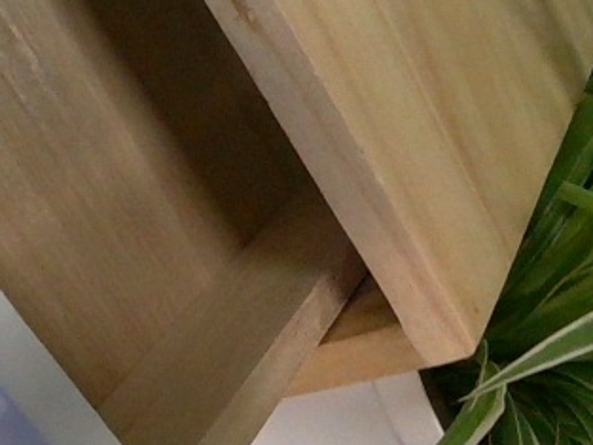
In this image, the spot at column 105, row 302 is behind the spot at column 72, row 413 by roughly 0.095m.
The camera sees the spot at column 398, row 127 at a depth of 0.146m.
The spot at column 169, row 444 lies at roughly 0.135m from the camera.
